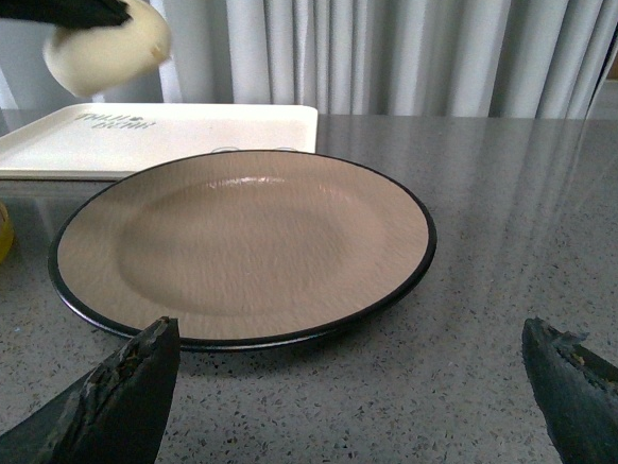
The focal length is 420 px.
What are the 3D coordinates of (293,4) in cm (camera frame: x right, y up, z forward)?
(-2.1, 31.0, 57.5)

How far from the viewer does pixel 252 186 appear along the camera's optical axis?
1.094 feet

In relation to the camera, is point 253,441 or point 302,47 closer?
point 253,441

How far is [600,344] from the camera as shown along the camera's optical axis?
0.765 ft

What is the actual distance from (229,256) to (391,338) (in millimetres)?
113

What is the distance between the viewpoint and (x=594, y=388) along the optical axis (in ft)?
0.251

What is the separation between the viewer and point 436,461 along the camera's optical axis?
17.4 cm

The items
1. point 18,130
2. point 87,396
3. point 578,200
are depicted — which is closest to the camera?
point 87,396

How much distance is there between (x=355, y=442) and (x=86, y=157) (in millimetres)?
440

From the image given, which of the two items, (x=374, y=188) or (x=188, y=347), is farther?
(x=374, y=188)

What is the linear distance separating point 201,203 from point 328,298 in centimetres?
15.0

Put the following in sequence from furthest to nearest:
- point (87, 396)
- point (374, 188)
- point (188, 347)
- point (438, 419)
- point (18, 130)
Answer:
point (18, 130) → point (374, 188) → point (438, 419) → point (188, 347) → point (87, 396)

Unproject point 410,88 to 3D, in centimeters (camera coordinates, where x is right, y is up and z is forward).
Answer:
(15.2, 21.5, 63.4)

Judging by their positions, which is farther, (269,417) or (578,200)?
(578,200)

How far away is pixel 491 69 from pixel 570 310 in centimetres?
46.6

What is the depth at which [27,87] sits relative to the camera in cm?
66.6

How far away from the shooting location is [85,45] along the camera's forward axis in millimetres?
213

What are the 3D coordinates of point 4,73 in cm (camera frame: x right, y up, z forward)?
(-46.7, 24.3, 64.3)

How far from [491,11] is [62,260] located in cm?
60.5

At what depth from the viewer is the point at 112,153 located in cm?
49.4

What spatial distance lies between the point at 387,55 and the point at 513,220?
1.222 feet

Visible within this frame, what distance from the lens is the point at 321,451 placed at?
6.99 inches

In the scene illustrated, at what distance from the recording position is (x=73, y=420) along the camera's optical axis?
6.5 cm
